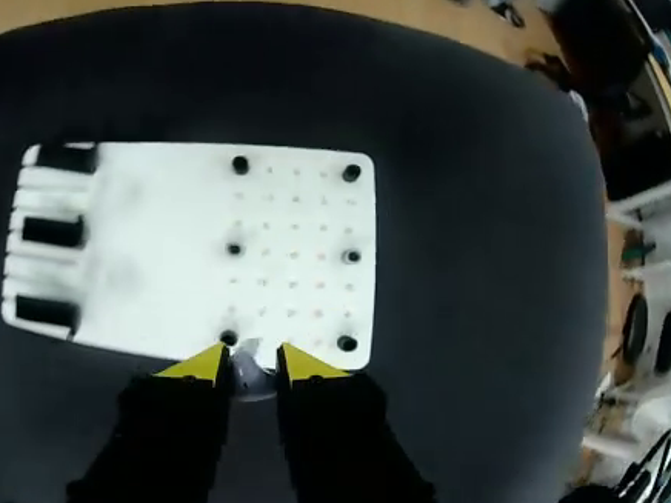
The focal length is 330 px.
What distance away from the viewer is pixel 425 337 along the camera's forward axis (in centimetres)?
24.8

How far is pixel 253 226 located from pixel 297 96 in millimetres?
118

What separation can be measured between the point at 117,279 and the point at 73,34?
280mm

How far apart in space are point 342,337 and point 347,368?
24 millimetres

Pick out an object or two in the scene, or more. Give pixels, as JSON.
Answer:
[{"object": "small pale earbud", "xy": [245, 376]}]

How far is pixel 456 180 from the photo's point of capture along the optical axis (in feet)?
0.890

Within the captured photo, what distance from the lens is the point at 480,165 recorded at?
28.2 cm

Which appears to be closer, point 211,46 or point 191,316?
point 191,316

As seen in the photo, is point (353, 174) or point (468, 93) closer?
point (353, 174)

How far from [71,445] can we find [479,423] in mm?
358

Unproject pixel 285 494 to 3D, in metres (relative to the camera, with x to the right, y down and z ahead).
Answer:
(-0.028, 0.198, 0.209)

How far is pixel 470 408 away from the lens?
0.253 m

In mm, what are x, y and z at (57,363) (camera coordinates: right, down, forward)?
(-209, 96, 175)

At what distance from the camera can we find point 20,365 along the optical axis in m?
0.163

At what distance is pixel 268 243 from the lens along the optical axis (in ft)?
0.725

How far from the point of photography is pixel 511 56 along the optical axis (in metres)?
1.391

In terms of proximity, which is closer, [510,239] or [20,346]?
[20,346]

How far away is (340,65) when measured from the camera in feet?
0.855
